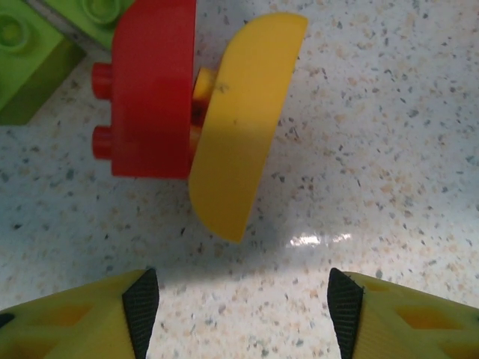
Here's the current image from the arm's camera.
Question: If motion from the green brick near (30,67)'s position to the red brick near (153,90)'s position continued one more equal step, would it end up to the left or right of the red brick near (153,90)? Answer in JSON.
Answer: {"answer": "right"}

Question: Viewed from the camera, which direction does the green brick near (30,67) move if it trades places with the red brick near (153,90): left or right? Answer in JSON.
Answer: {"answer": "right"}

